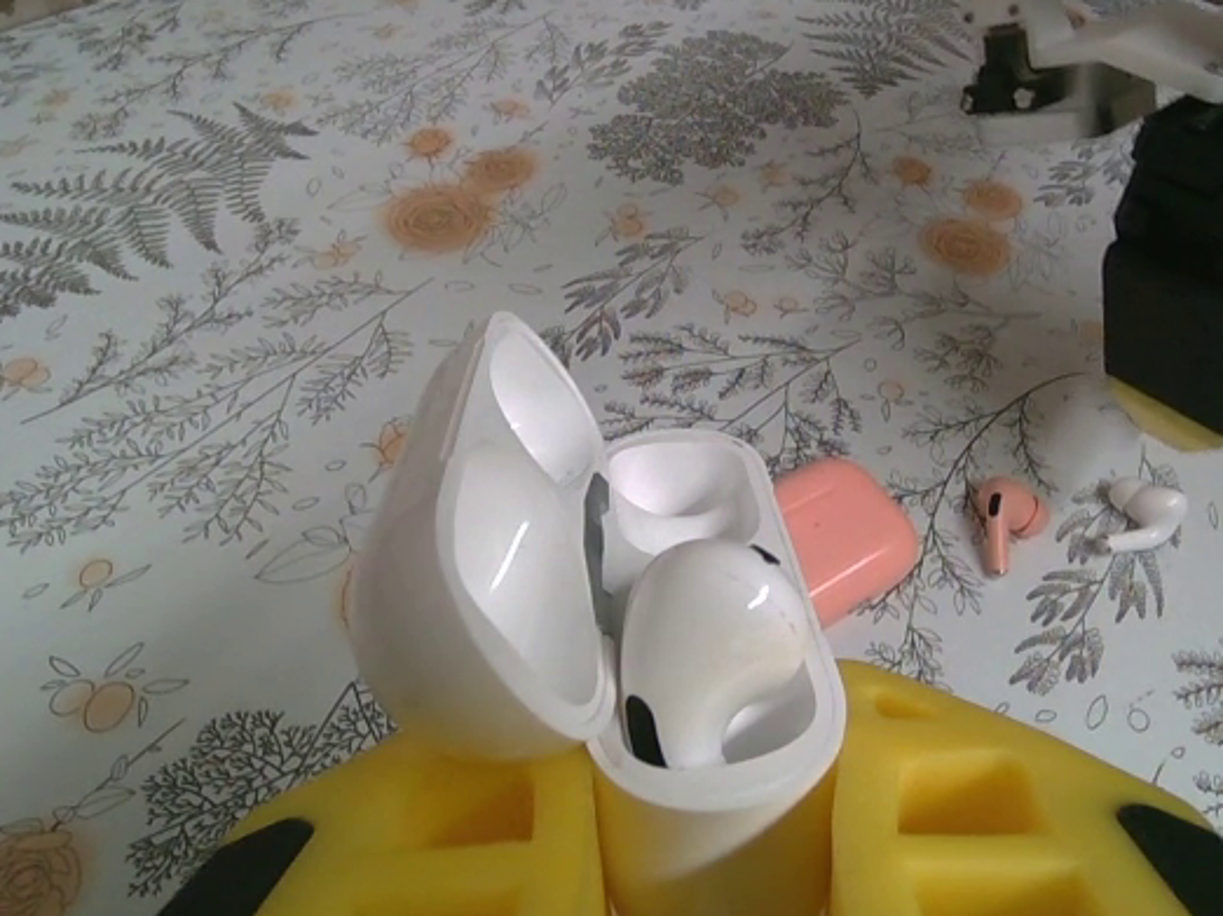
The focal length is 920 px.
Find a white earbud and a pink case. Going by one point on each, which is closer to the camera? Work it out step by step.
White earbud: pixel (718, 631), depth: about 7.0 cm
Pink case: pixel (853, 532), depth: about 25.8 cm
Comparison: 7.0 < 25.8
Closer: white earbud
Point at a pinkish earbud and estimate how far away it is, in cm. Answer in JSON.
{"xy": [1013, 514], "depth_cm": 28.4}
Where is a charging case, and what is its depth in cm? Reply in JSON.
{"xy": [518, 525], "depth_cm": 7.4}
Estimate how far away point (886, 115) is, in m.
0.457
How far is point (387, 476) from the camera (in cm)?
28.5
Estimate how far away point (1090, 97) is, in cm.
25.1
